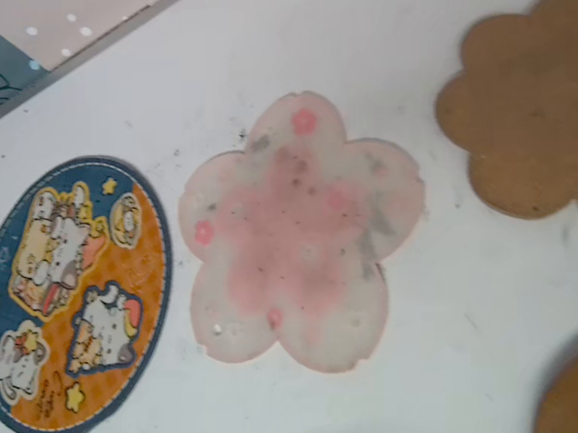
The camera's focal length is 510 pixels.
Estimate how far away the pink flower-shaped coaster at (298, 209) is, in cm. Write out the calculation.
True size ≈ 14.6 cm
Edges: (251, 358), (333, 106)
Size in the image = sqrt((333 - 251)^2 + (358 - 106)^2) = 265 px
Distance from the camera = focal length * true size / size in the image = 510 * 14.6 / 265 = 28.1 cm
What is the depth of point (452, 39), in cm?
28.9
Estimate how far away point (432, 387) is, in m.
0.246
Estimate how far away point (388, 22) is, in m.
0.309
